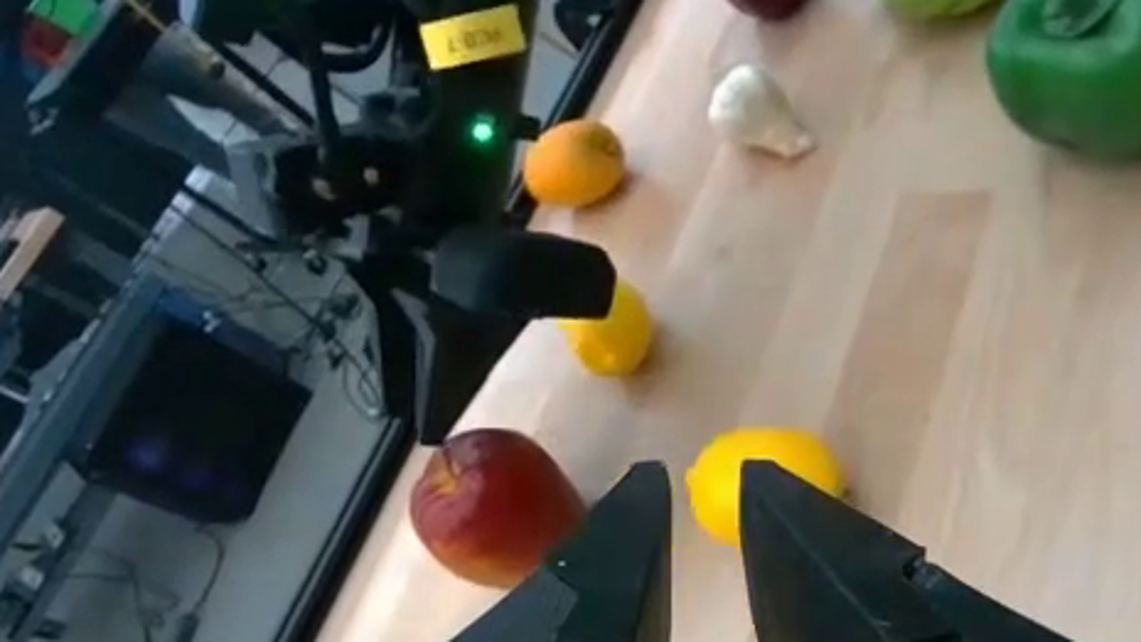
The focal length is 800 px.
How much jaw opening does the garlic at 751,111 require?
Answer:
3.5 centimeters
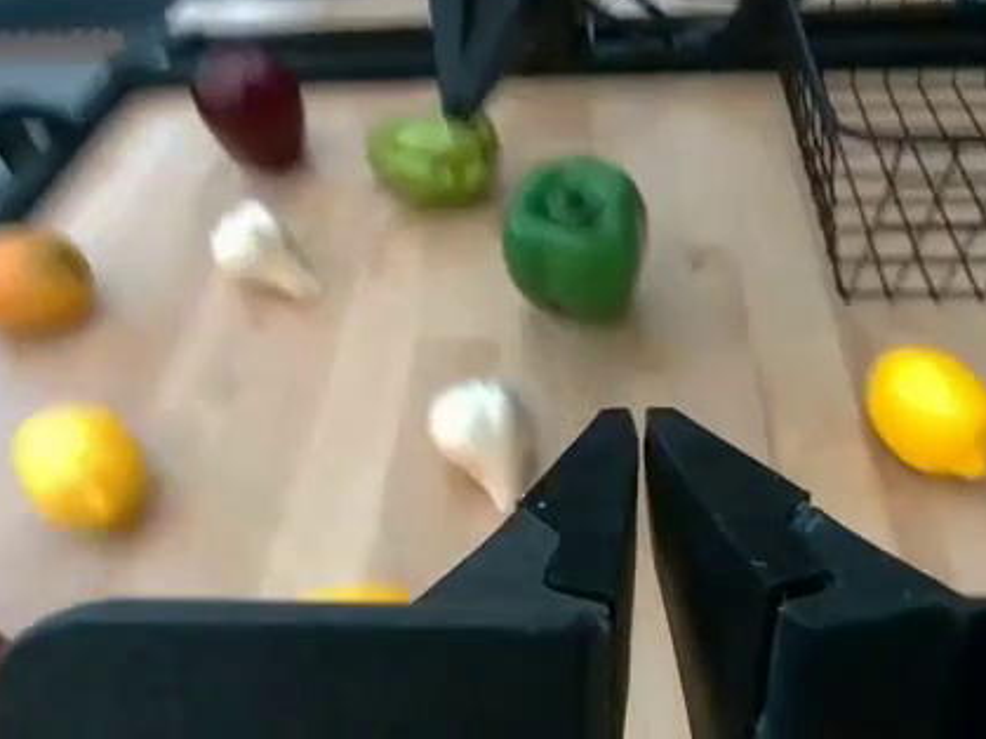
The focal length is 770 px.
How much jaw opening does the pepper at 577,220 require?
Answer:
7.4 centimeters
